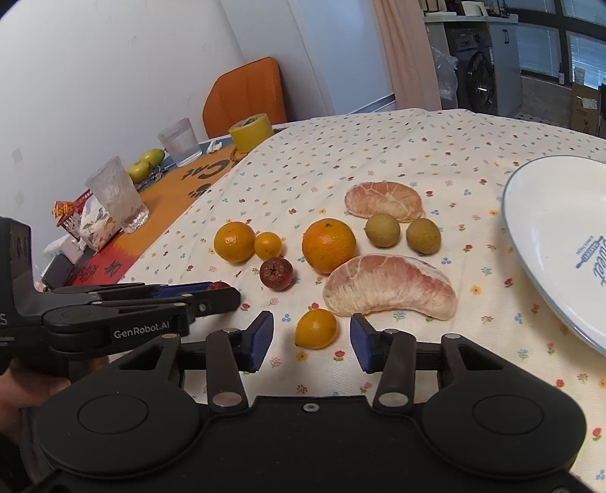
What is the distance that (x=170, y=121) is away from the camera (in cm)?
106.0

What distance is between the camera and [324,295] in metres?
0.195

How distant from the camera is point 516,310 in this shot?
0.143m

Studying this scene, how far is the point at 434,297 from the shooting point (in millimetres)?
161

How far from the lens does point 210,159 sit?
1.843 ft

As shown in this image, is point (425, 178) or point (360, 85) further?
point (360, 85)

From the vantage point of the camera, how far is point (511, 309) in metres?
0.145

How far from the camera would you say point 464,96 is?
1.248 meters

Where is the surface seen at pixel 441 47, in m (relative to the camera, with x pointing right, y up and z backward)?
(0.661, 1.036, -1.051)

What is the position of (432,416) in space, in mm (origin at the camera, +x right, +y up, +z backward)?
(25, -35, -47)

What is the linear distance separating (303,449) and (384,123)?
0.450m

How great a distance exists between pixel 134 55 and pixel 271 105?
699 mm

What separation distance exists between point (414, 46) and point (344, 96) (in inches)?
16.42

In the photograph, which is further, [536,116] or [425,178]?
[536,116]

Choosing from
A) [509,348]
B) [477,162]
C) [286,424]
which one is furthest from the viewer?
[477,162]

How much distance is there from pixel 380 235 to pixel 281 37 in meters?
0.990

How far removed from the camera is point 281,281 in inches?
8.36

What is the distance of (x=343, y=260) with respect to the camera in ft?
0.666

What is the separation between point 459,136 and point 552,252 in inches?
8.96

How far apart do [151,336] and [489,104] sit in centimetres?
208.0

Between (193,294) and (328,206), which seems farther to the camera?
(328,206)

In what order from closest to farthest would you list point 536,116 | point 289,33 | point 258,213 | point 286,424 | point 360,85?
point 286,424 → point 258,213 → point 289,33 → point 360,85 → point 536,116

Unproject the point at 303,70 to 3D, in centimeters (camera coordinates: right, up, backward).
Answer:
(-2.8, 64.3, -86.3)
